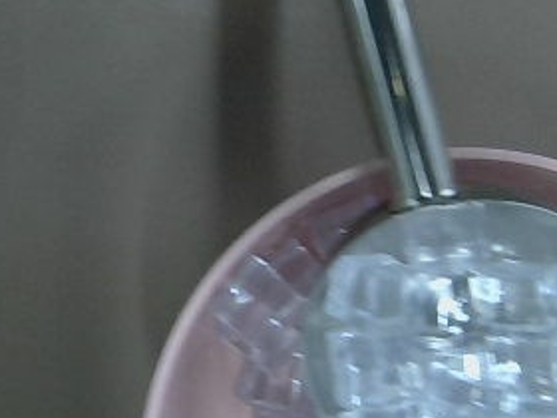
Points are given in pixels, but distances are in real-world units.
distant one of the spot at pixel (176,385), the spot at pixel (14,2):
The spot at pixel (14,2).
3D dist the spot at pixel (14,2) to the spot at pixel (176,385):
0.179m.
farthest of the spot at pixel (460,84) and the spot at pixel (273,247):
The spot at pixel (460,84).
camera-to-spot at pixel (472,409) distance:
0.293m.
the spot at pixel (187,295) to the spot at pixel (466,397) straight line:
0.124m.
